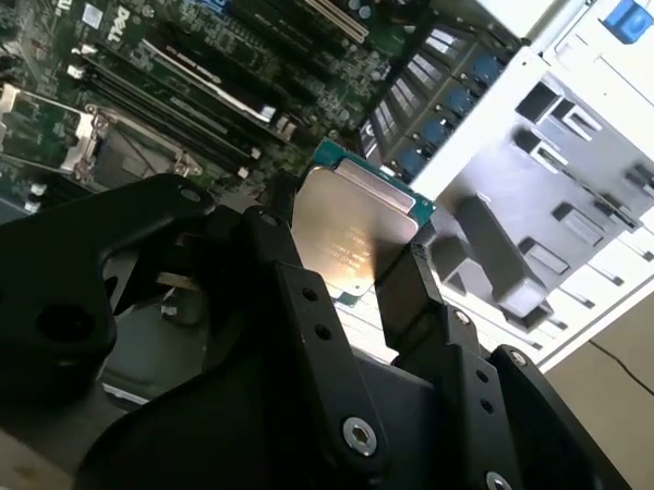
> Point to the cpu, then give the depth in centimetres.
(353, 240), 14.6 cm
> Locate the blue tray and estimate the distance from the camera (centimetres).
Not in view
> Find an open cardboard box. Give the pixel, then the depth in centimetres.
Open cardboard box not visible
